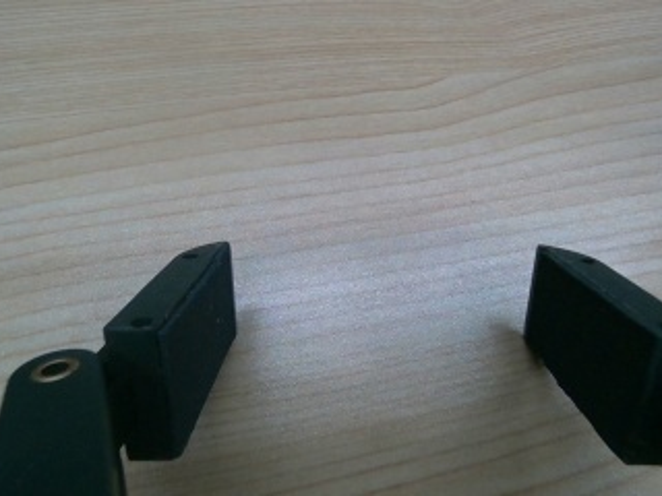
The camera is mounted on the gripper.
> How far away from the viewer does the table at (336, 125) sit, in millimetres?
141 mm.
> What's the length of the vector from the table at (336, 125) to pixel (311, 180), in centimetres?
About 2.3 cm, straight-line.
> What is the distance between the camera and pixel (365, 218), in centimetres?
The camera is 12.5 cm from pixel (365, 218).
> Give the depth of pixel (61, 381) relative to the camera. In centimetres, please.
Depth: 6.1 cm.
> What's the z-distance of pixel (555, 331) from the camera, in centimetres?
Close to 8.3 cm.
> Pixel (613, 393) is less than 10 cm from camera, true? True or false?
True
